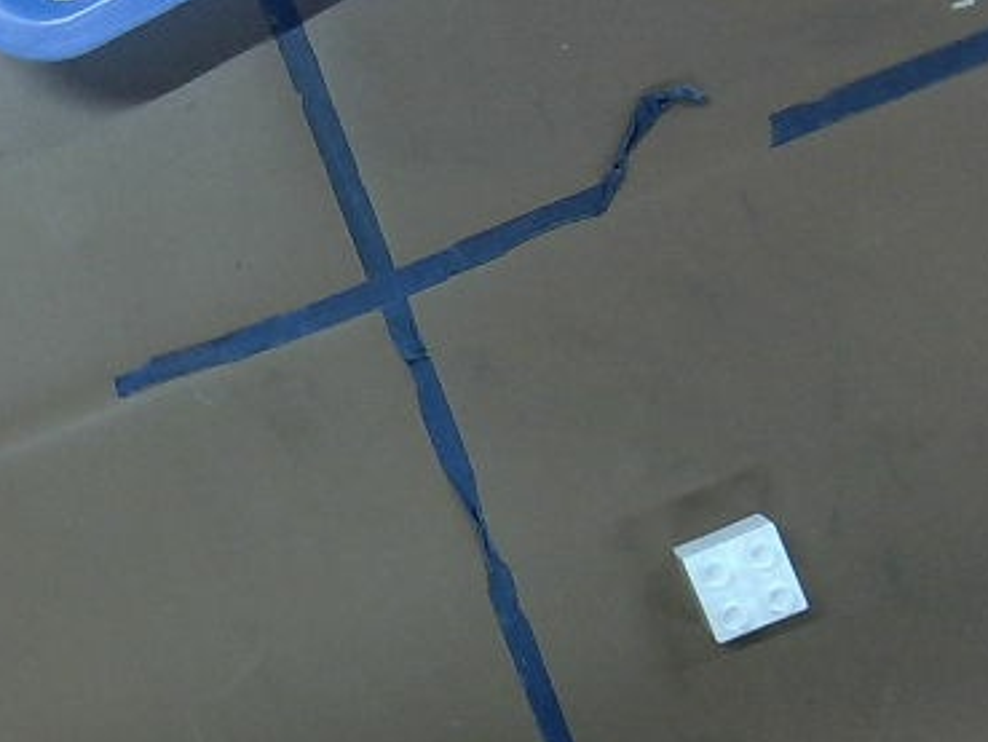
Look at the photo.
the block seen at (737,566), width
Answer: 3.2 centimeters
Give me the depth of the block seen at (737,566).
[A] 22.3 centimeters [B] 41.2 centimeters
Answer: B
